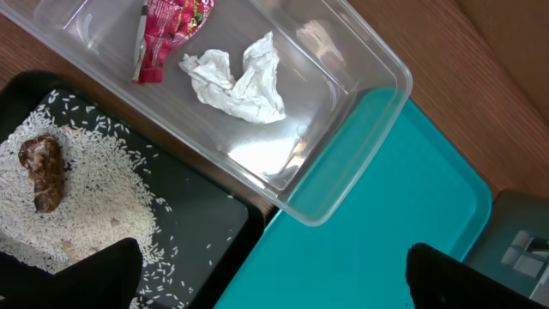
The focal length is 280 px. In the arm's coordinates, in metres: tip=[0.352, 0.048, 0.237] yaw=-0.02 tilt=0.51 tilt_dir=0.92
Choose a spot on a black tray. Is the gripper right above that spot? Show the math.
Black tray: at (212, 217)
Where the gripper would land: (209, 172)
Offset right in the picture ~ 0.003 m
Offset up in the picture ~ -0.054 m
Picture right, in the arm's axes = (cos(yaw), sin(yaw)) = (cos(-0.02), sin(-0.02)) = (1.000, -0.020)
Picture up, in the arm's axes = (-sin(yaw), cos(yaw)) = (0.020, 1.000)
Move = offset right * picture right + offset up * picture up = 0.003 * (1.000, -0.020) + (-0.054) * (0.020, 1.000) = (0.002, -0.054) m
New position = tip + move = (0.352, 0.048) + (0.002, -0.054) = (0.354, -0.006) m
Distance to move = sqrt(0.002**2 + (-0.054)**2) = 0.054 m
Lined up (within 0.02 m)? 0.054 >= 0.02, so no
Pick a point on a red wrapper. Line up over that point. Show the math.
Red wrapper: at (176, 16)
Where the gripper would land: (209, 172)
Offset right in the picture ~ -0.036 m
Offset up in the picture ~ 0.161 m
Picture right, in the arm's axes = (cos(yaw), sin(yaw)) = (cos(-0.02), sin(-0.02)) = (1.000, -0.020)
Picture up, in the arm's axes = (-sin(yaw), cos(yaw)) = (0.020, 1.000)
Move = offset right * picture right + offset up * picture up = -0.036 * (1.000, -0.020) + 0.161 * (0.020, 1.000) = (-0.033, 0.162) m
New position = tip + move = (0.352, 0.048) + (-0.033, 0.162) = (0.319, 0.210) m
Distance to move = sqrt((-0.033)**2 + 0.162**2) = 0.165 m
Lined up already (within 0.02 m)? 0.165 >= 0.02, so no
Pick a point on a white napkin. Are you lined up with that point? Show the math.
White napkin: at (246, 98)
Where the gripper would land: (209, 172)
Offset right in the picture ~ 0.035 m
Offset up in the picture ~ 0.083 m
Picture right, in the arm's axes = (cos(yaw), sin(yaw)) = (cos(-0.02), sin(-0.02)) = (1.000, -0.020)
Picture up, in the arm's axes = (-sin(yaw), cos(yaw)) = (0.020, 1.000)
Move = offset right * picture right + offset up * picture up = 0.035 * (1.000, -0.020) + 0.083 * (0.020, 1.000) = (0.037, 0.082) m
New position = tip + move = (0.352, 0.048) + (0.037, 0.082) = (0.389, 0.130) m
Distance to move = sqrt(0.037**2 + 0.082**2) = 0.090 m
Lined up (within 0.02 m)? 0.090 >= 0.02, so no
